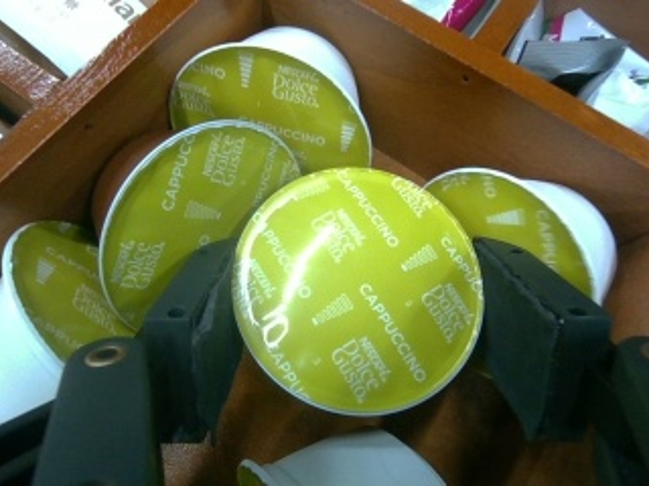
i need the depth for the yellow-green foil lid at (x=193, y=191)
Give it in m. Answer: Around 0.090 m.
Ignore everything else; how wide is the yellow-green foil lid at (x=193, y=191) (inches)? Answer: The yellow-green foil lid at (x=193, y=191): about 0.8 in.
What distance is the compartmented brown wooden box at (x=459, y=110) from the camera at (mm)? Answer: The camera is 112 mm from the compartmented brown wooden box at (x=459, y=110).
